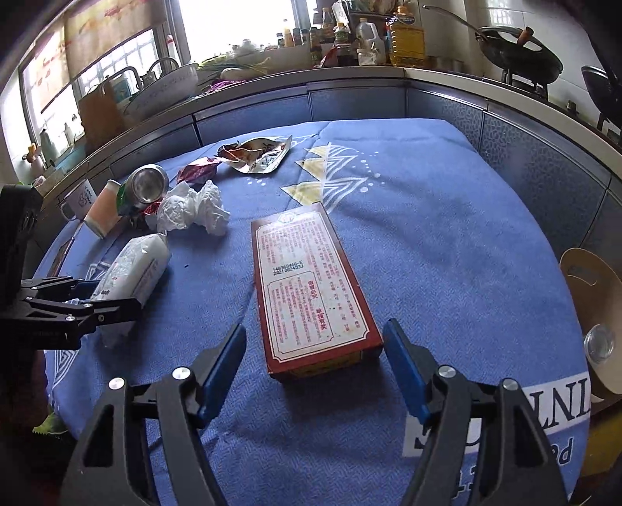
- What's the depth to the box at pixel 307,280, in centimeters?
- 13.5 centimeters
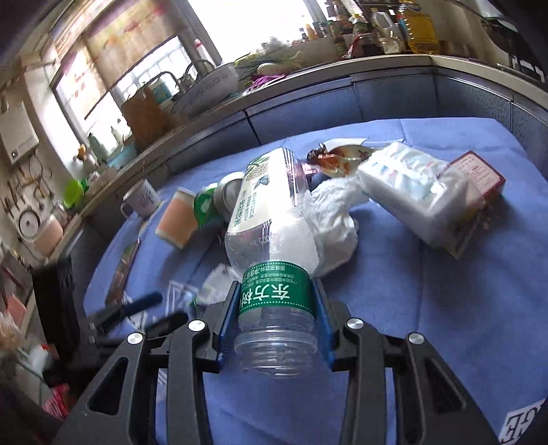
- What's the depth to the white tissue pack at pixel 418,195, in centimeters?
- 13.1 centimeters
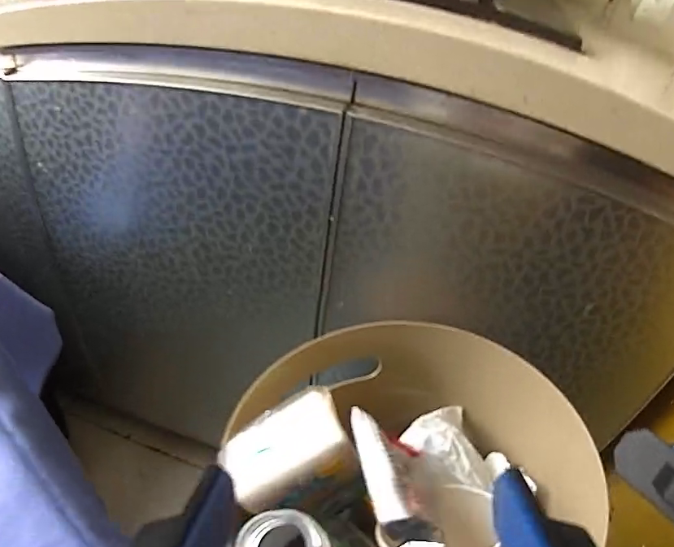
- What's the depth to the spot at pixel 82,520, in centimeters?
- 16.1 centimeters
